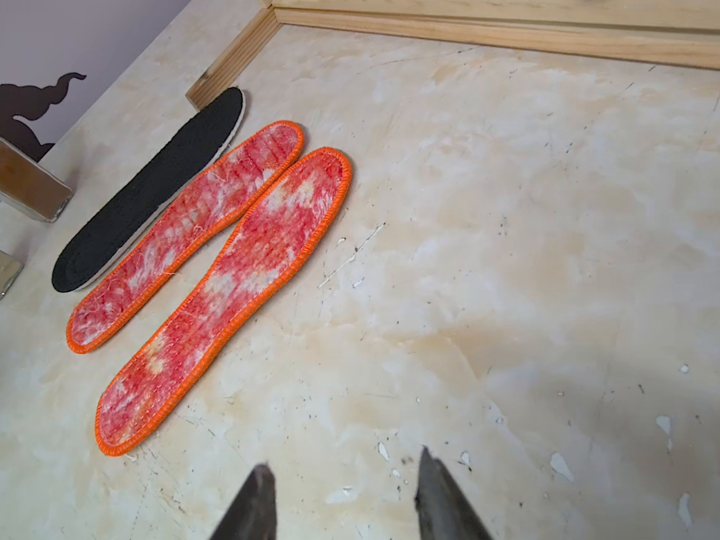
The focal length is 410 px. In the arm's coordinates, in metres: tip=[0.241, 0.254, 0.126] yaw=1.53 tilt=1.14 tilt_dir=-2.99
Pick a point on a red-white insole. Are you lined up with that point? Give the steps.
Red-white insole: pixel (275, 238)
Going straight down, the gripper lands at: (445, 528)
Offset right in the picture ≈ -0.094 m
Offset up in the picture ≈ 0.163 m
Picture right, in the arm's axes = (cos(yaw), sin(yaw)) = (cos(1.53), sin(1.53)) = (0.041, 0.999)
Picture up, in the arm's axes = (-sin(yaw), cos(yaw)) = (-0.999, 0.041)
Move = offset right · picture right + offset up · picture up = -0.094 · (0.041, 0.999) + 0.163 · (-0.999, 0.041) = (-0.167, -0.087) m
New position = tip + move = (0.241, 0.254) + (-0.167, -0.087) = (0.074, 0.167) m
Distance to move = √((-0.167)² + (-0.087)²) = 0.188 m
Lined up (within 0.02 m)? 0.188 ≥ 0.02, so no
